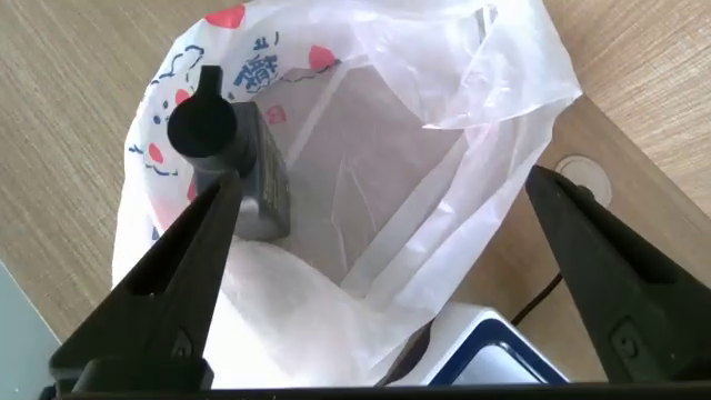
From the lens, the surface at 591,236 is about 0.09 m away.
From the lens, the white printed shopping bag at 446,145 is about 0.31 m away.
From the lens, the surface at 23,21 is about 0.27 m away.
